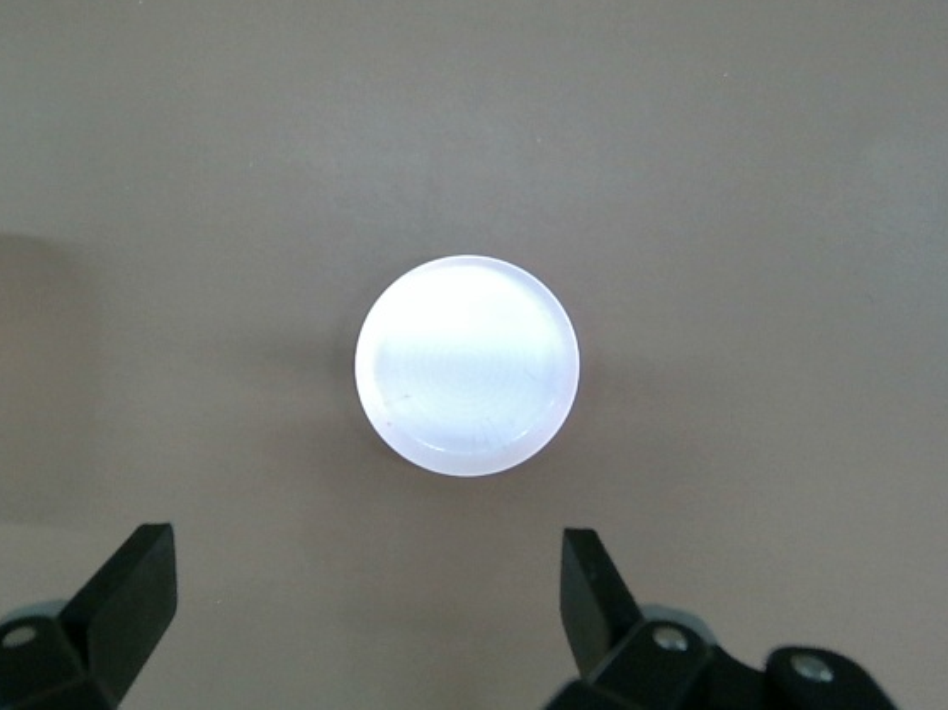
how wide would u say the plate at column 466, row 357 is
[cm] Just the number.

18.4

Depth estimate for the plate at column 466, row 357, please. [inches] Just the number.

21.8

